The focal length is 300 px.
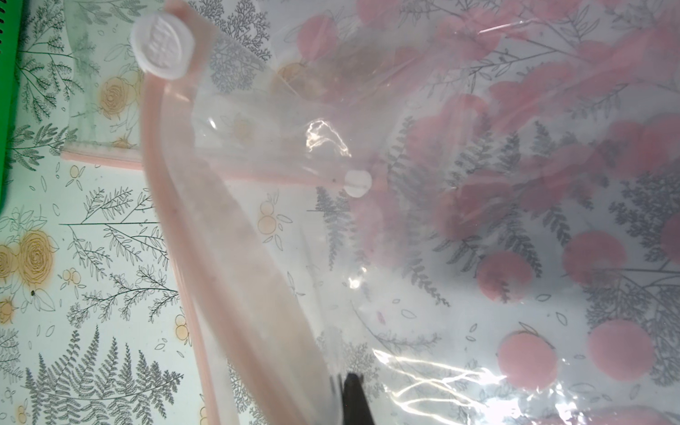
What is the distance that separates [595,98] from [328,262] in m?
0.16

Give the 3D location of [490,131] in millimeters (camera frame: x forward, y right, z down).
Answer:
(162, 80, -40)

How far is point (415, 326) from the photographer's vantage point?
168 millimetres

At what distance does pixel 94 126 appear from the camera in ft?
0.77

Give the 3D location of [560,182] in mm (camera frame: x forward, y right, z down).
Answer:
(153, 111, -14)

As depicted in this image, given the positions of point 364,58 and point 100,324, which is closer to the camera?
point 364,58

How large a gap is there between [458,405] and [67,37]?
1.221 ft

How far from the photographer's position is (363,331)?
0.17 meters

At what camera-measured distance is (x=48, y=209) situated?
0.805 feet

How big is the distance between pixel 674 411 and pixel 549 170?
11.6cm

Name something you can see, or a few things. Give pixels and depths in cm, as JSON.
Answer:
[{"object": "zip-top bag", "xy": [511, 181], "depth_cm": 15.9}]

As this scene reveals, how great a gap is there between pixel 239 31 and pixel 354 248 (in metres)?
0.15

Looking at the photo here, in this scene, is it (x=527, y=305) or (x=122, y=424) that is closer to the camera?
(x=527, y=305)

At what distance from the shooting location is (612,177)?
14.7cm

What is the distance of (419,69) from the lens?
17.3 cm

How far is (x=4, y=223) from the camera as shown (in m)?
0.26

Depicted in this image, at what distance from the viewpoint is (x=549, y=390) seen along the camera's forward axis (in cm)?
15.0

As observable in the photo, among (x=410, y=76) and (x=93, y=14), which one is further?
(x=93, y=14)
